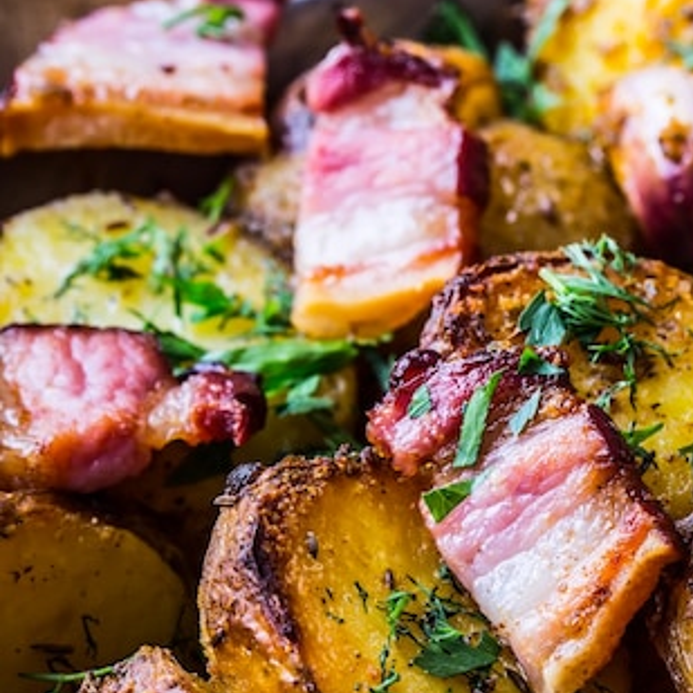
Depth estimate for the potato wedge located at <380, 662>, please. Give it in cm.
33.4 cm
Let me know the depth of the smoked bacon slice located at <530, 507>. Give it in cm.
33.8 cm
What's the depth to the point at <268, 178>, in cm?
43.6 cm
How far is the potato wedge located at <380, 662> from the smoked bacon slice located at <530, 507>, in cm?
2.7 cm
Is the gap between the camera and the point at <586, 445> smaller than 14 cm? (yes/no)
no
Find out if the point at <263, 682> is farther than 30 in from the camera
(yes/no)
no
